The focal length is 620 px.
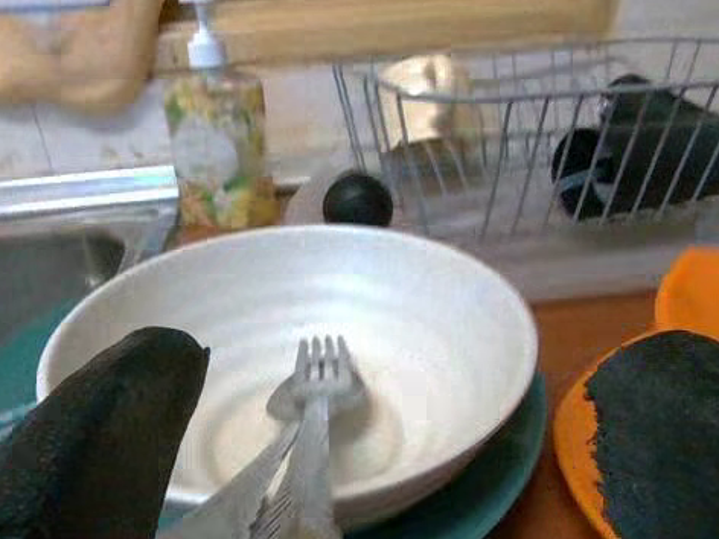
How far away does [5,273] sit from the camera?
54.1 centimetres

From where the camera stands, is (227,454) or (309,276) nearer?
(227,454)

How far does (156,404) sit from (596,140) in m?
0.392

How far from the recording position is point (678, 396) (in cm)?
7.7

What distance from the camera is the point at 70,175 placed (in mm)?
607

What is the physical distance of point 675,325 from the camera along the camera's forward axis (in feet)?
0.734

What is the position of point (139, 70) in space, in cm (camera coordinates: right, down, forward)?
(-20.6, -18.5, 57.6)

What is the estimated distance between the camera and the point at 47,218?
563 mm

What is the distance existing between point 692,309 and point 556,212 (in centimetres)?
18.0

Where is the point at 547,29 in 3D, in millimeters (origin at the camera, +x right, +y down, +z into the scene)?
(188, -240, 623)

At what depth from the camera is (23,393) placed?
0.258 metres

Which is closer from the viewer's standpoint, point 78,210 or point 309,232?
point 309,232

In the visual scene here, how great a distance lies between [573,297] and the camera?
1.180ft

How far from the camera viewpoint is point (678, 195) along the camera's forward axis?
42.0cm

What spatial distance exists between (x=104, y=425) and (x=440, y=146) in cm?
46.9

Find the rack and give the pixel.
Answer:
(582, 118)

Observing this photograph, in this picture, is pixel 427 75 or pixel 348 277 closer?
pixel 348 277

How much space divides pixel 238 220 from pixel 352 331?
26.6cm
